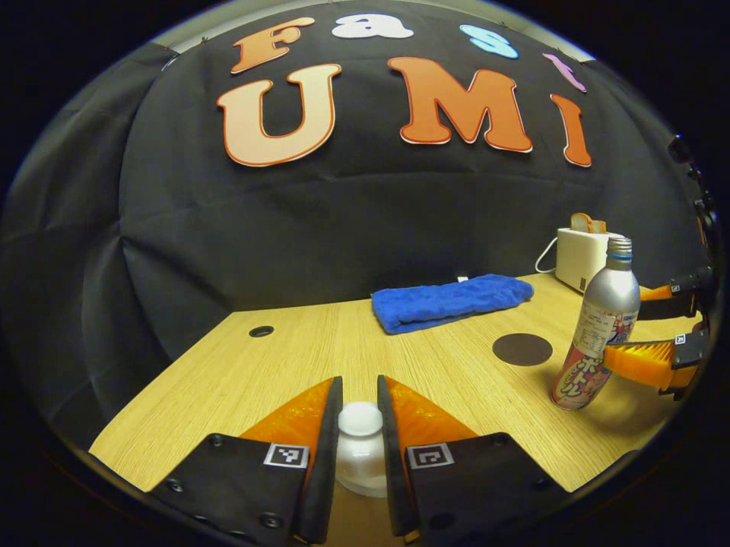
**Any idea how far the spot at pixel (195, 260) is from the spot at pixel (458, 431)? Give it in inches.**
Around 25.8 in

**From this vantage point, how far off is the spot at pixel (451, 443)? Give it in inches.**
Around 2.5 in

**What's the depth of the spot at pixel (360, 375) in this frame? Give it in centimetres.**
Around 30.0 cm

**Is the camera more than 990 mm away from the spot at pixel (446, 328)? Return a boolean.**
False

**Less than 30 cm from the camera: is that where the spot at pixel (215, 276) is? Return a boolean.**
False

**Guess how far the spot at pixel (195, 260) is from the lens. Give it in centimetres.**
Around 51.6 cm

